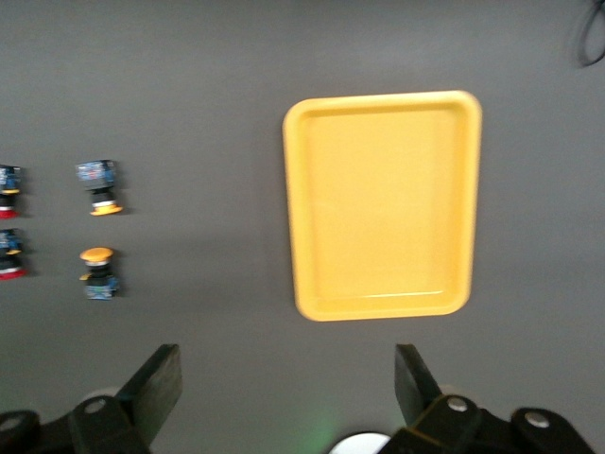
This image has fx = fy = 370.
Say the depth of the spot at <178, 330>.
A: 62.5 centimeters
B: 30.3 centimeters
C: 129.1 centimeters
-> A
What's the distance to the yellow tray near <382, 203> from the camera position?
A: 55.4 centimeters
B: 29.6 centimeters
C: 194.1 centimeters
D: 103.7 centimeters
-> A
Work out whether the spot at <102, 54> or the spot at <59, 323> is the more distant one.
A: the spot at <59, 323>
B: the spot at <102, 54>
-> A
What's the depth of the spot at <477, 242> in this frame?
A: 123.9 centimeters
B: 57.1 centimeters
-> B
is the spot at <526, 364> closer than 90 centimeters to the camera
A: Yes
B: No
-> A
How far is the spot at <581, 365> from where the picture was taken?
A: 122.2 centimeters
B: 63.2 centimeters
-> B
